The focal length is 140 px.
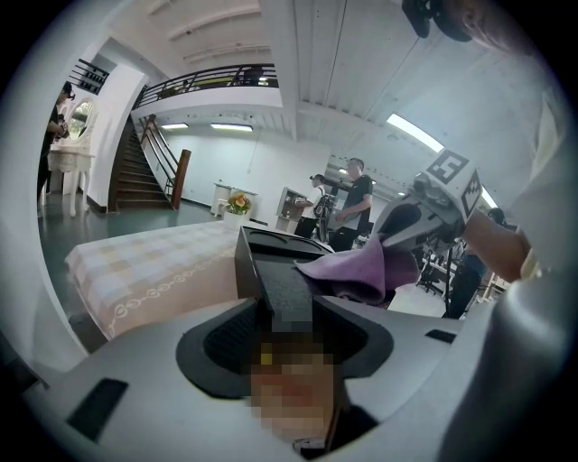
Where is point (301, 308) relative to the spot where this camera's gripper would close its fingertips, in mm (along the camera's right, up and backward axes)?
(8, -22, -13)

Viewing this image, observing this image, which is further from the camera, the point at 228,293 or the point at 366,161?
the point at 366,161

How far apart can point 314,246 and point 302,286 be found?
0.576 feet

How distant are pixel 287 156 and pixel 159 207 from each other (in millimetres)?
3175

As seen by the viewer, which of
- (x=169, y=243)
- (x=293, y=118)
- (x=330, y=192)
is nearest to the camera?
(x=169, y=243)

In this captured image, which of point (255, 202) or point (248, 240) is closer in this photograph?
point (248, 240)

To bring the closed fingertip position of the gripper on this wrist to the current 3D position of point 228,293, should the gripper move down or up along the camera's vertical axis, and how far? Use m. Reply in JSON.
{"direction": "down", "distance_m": 0.045}

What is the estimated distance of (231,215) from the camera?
1.718ft

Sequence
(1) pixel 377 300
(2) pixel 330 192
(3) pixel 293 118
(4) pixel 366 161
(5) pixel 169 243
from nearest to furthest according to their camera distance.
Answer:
(1) pixel 377 300, (5) pixel 169 243, (3) pixel 293 118, (4) pixel 366 161, (2) pixel 330 192

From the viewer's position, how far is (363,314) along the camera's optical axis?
2.30 inches

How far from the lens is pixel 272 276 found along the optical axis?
16.4 centimetres

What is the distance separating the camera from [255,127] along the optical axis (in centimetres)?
318.3

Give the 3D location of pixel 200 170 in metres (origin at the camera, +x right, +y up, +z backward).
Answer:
(-2.529, 1.840, -3.485)

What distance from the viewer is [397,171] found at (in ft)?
10.024

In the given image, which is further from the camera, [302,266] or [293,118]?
[293,118]

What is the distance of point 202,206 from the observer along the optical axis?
11.977ft

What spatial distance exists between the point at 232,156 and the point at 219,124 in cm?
91.4

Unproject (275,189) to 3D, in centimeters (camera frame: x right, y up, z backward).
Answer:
(-26.1, 111.1, -345.0)

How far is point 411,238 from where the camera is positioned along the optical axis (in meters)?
0.146

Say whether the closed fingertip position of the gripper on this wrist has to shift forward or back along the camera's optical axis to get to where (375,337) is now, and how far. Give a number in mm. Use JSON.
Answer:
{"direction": "back", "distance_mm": 64}

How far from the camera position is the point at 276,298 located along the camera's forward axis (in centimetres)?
12.7

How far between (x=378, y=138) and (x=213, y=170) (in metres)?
4.131

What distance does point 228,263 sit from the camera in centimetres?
28.8

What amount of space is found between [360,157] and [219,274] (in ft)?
13.964

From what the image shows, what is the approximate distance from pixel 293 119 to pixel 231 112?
1662 millimetres

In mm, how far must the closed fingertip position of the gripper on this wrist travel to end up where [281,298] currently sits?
26

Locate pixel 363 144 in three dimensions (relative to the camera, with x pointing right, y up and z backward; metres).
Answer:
(1.830, 2.032, -2.612)
